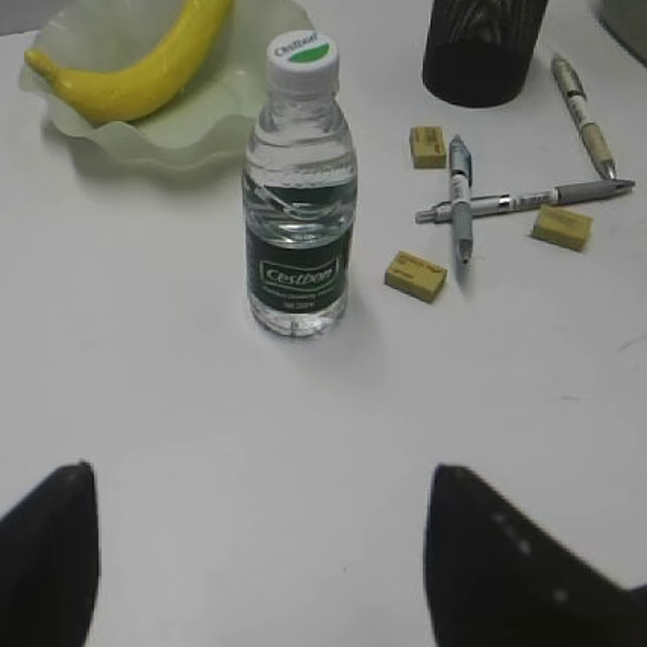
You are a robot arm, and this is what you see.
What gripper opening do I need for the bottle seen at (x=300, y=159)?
5.5 cm
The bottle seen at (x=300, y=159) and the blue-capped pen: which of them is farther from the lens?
The blue-capped pen
